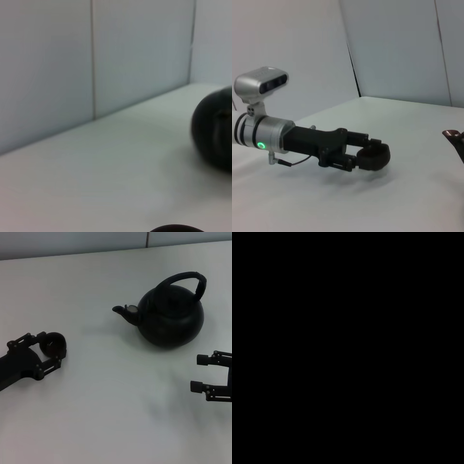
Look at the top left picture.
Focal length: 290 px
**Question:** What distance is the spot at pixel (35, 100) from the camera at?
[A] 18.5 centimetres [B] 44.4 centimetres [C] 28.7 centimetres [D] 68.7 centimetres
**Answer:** B

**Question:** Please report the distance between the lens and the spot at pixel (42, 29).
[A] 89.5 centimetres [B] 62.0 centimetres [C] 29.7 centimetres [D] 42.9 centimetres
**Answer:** D

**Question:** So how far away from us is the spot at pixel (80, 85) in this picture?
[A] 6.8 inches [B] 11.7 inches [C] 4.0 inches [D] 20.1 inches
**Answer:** D

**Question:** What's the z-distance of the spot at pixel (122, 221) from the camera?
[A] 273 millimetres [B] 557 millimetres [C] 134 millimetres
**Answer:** A

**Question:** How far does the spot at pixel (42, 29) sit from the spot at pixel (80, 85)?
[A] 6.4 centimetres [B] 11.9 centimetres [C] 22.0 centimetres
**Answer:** B

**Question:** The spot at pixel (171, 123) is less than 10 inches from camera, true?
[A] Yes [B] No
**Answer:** B

